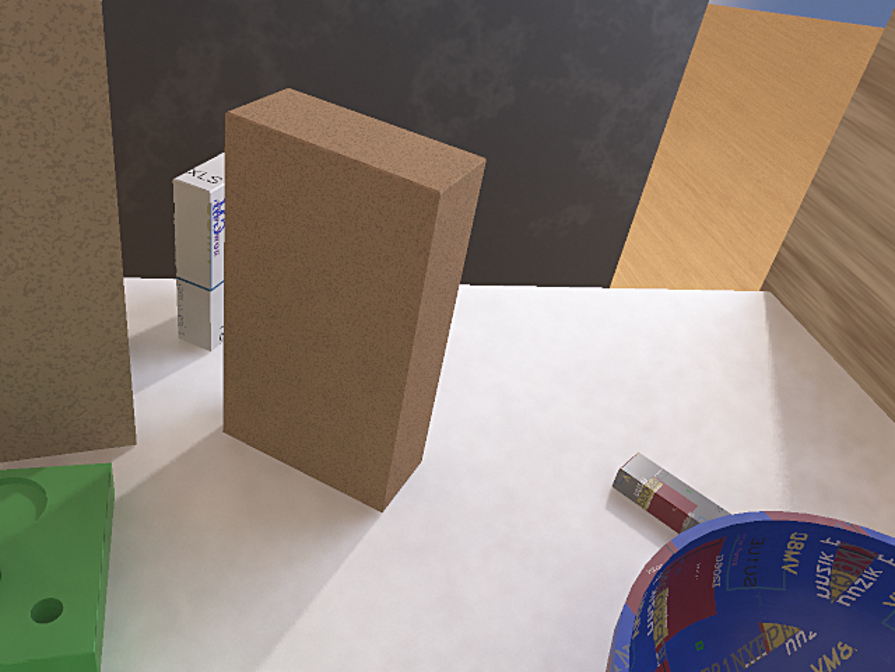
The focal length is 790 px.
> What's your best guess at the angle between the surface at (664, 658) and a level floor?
50°
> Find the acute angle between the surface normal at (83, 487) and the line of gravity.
0°
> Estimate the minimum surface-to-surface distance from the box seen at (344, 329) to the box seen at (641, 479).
108 mm
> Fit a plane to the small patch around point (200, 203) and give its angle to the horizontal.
90°
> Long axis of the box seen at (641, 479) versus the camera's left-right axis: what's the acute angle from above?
42°
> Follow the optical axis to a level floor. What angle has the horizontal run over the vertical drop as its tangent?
55°
